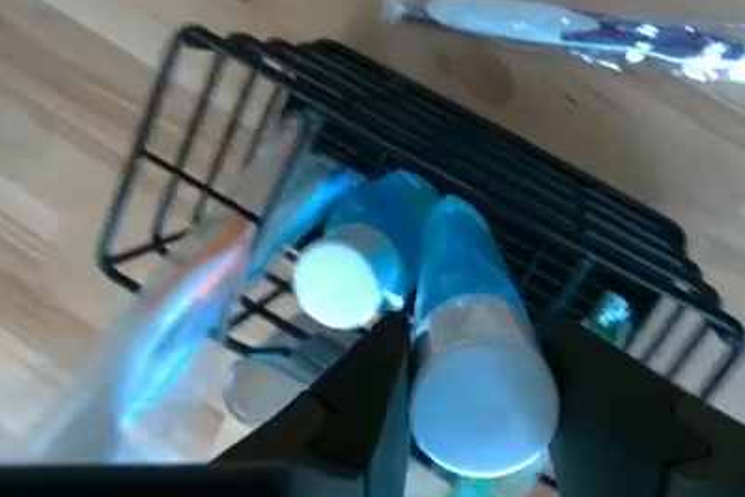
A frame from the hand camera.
Measured from the fingertips, the white cap at pixel <348, 275> is 1.5 inches away.
